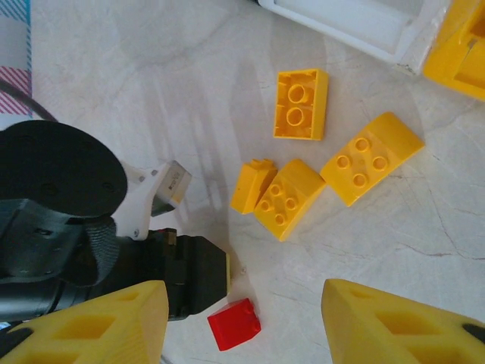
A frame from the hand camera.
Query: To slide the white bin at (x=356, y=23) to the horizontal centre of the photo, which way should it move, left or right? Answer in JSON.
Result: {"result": "left"}
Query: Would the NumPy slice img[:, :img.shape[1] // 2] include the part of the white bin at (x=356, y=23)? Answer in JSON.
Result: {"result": "no"}
